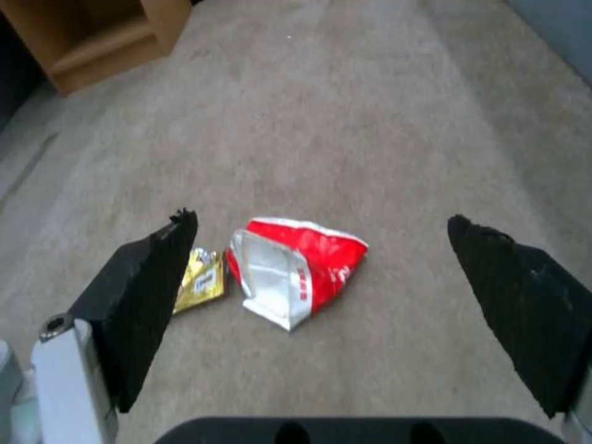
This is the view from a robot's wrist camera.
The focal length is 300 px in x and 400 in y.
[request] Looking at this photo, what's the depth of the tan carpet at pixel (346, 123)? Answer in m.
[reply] It's roughly 0.489 m from the lens.
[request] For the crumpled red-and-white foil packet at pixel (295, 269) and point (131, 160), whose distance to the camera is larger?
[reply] Point (131, 160) is the more distant one.
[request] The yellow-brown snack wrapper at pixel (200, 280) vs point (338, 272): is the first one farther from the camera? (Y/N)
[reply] Y
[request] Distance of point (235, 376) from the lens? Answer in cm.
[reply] Its depth is about 31.7 cm.
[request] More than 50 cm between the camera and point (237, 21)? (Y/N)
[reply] Y
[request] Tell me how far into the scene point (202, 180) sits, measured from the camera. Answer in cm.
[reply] Point (202, 180) sits about 51.9 cm away.
